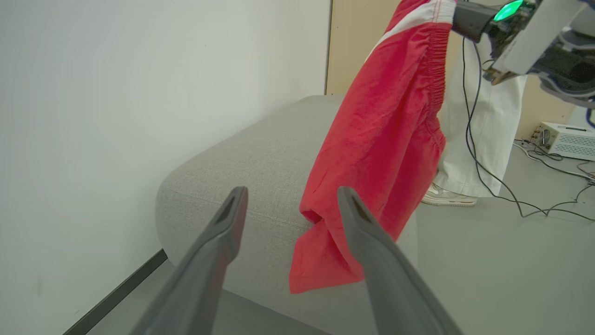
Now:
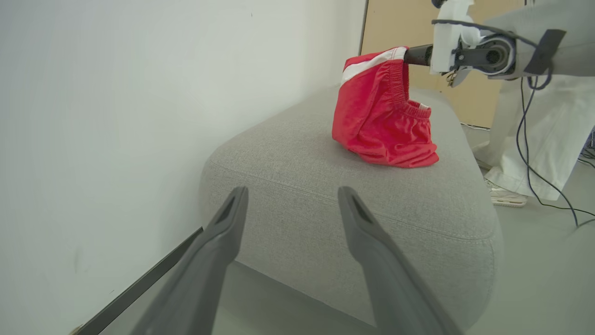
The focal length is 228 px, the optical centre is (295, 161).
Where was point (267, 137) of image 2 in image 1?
[215, 160]
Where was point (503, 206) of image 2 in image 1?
[455, 206]
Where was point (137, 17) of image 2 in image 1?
[87, 61]
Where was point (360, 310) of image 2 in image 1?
[298, 312]
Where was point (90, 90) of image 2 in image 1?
[44, 130]
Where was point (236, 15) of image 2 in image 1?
[187, 47]
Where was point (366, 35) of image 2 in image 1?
[331, 49]
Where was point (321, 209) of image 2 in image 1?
[255, 225]
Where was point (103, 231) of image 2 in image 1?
[65, 256]
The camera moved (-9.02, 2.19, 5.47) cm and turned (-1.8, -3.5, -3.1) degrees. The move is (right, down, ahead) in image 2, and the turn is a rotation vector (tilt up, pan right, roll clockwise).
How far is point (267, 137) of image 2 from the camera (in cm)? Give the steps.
Same point in image 1: (215, 160)
Lens distortion: small
Without the rotation = (215, 160) rotated by (1.8, 3.5, 3.1) degrees = (231, 149)
Shift in x = 231 - 267 = -36 px
Pixels from centre = 231 - 295 = -64 px
Depth = (focal length * move right - pixels from centre * move ahead) / shift = (228 * (-9.02) - (-64) * 5.47) / (-36) = (-2056.56 - (-350.08)) / (-36) = -1706.48 / (-36) = 47.4 cm
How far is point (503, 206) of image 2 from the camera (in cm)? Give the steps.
Same point in image 1: (455, 206)
Lens distortion: too large to triangulate
Estimated depth ~ 85.7 cm
